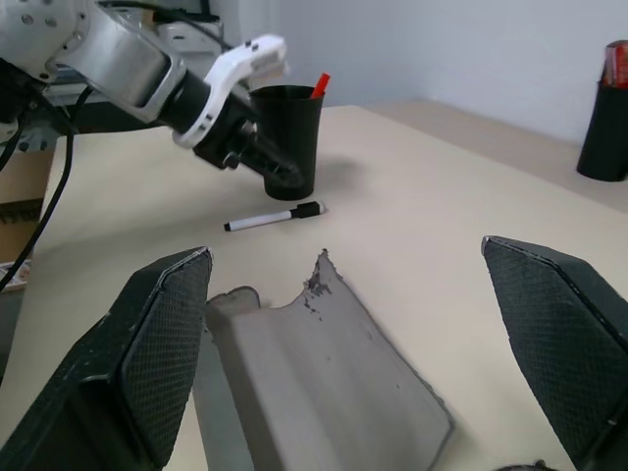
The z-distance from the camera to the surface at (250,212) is 428 millimetres.
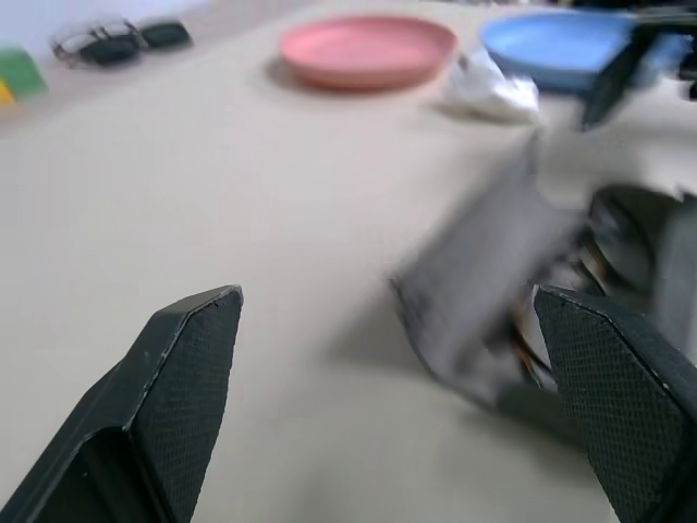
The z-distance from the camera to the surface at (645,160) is 301 millimetres.
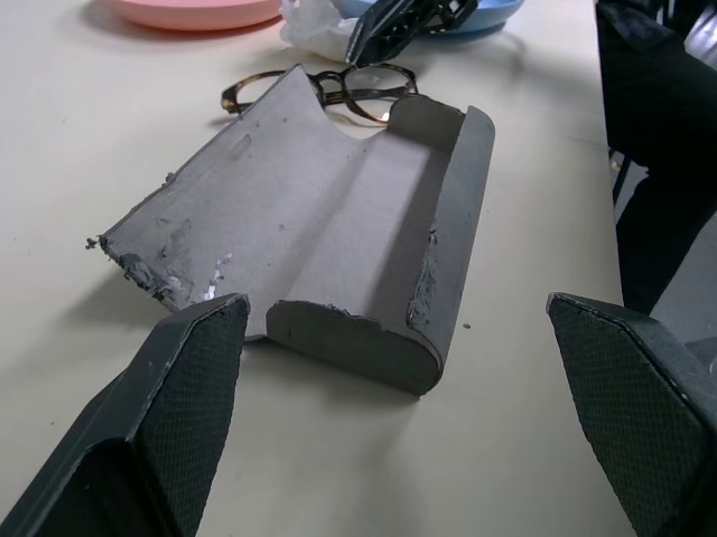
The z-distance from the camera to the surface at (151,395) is 60 millimetres.
